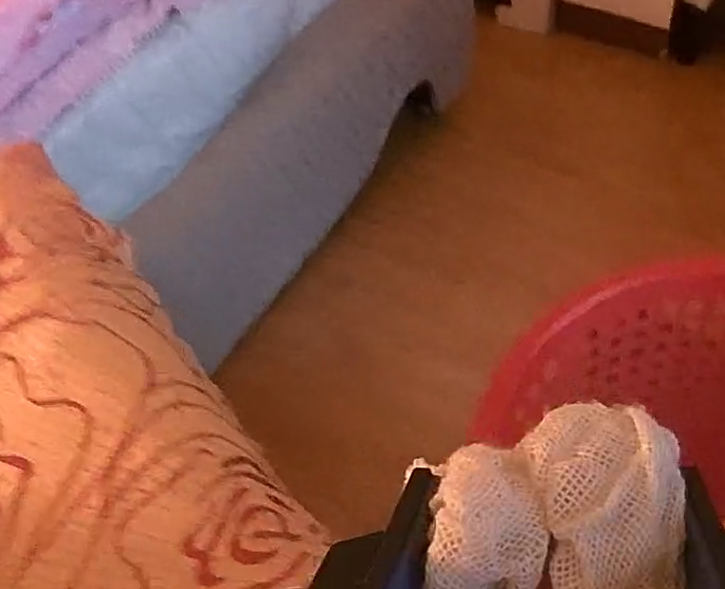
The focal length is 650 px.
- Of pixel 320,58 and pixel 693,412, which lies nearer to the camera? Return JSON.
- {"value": "pixel 693,412"}
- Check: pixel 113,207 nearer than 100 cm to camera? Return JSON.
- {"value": true}
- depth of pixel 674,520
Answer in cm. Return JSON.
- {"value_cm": 8.9}
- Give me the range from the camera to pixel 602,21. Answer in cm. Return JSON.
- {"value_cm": 137.2}
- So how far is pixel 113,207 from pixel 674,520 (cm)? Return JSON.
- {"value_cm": 80.4}
